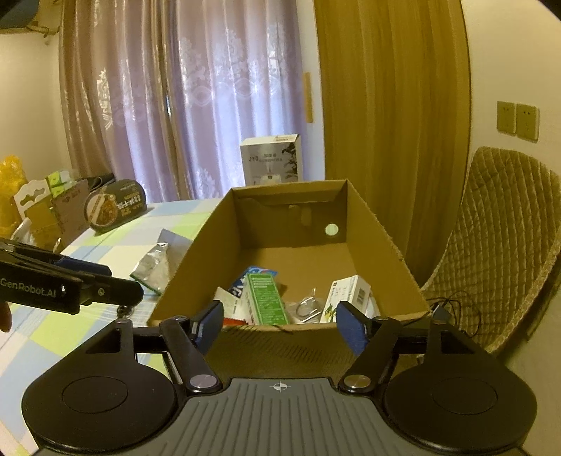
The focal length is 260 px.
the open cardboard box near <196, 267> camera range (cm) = 28.8
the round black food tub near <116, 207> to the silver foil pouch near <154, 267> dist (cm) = 42.1
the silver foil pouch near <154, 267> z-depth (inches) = 15.8
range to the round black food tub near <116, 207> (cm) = 67.6
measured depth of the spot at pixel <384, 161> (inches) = 28.3
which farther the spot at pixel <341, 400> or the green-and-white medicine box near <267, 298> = green-and-white medicine box near <267, 298>
